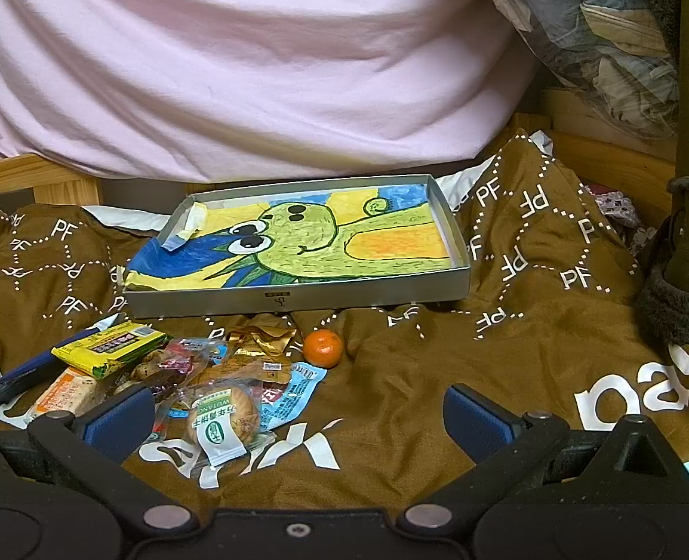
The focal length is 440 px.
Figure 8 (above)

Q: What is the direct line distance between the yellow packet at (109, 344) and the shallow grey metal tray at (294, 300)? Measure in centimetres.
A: 17.4 centimetres.
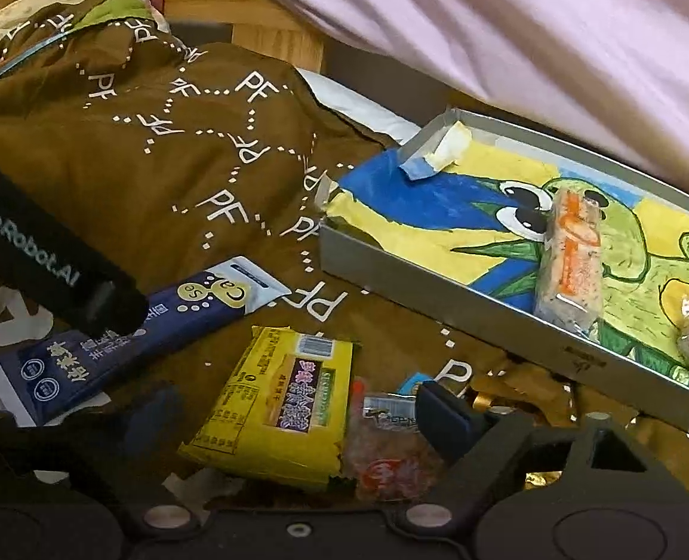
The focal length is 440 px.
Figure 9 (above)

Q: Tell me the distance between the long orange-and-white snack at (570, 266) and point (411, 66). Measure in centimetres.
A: 26.0 centimetres.
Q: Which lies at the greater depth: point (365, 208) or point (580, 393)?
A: Point (365, 208).
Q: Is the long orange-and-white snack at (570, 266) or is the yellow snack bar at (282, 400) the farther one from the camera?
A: The long orange-and-white snack.
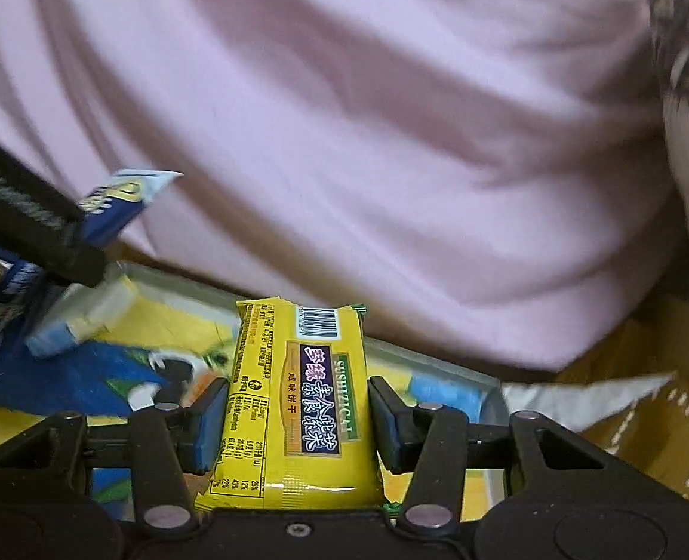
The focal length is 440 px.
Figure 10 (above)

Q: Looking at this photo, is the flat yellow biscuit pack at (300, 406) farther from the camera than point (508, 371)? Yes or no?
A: No.
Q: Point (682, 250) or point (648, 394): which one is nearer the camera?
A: Point (648, 394).
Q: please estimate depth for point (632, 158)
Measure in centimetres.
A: 40.9 centimetres.
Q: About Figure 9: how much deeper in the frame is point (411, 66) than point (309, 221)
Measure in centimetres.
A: 7.2 centimetres.
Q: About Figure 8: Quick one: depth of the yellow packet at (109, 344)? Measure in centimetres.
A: 33.3 centimetres.
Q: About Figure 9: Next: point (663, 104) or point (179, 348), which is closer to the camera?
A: Point (179, 348).
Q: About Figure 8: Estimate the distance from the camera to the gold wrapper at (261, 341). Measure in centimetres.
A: 37.7 centimetres.
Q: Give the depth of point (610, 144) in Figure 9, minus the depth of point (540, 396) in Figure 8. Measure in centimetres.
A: 5.8 centimetres.
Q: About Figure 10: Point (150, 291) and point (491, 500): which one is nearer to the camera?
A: Point (491, 500).
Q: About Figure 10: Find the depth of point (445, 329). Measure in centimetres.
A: 36.9 centimetres.
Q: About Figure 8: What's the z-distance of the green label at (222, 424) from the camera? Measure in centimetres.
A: 25.8 centimetres.
